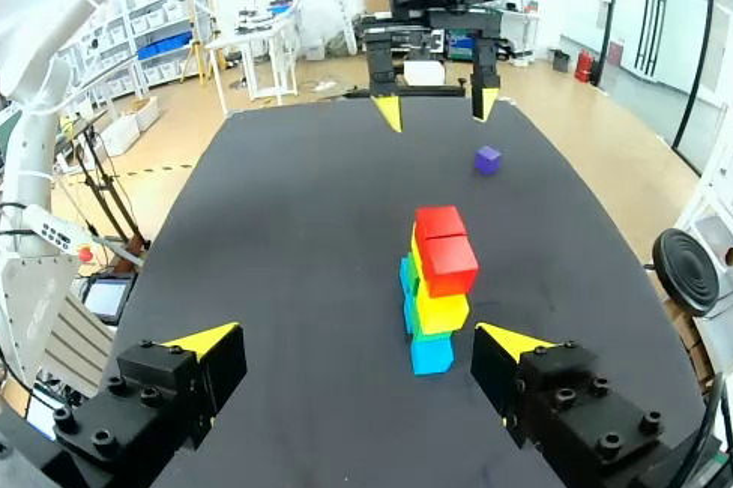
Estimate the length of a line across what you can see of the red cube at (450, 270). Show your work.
Physical size: about 4.0 cm
Opposite edges: (445, 237), (454, 295)
Size in the image = sqrt((454 - 445)^2 + (295 - 237)^2) = 59 px
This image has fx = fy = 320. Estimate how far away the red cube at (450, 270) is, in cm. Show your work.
Depth = focal length * physical size / size in the image = 320 * 4.0 / 59 = 21.7 cm
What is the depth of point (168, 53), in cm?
338.8
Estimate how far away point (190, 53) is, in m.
3.419
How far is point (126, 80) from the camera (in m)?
3.431
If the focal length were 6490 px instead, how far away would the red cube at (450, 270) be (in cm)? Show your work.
Depth = focal length * physical size / size in the image = 6490 * 4.0 / 59 = 440.0 cm
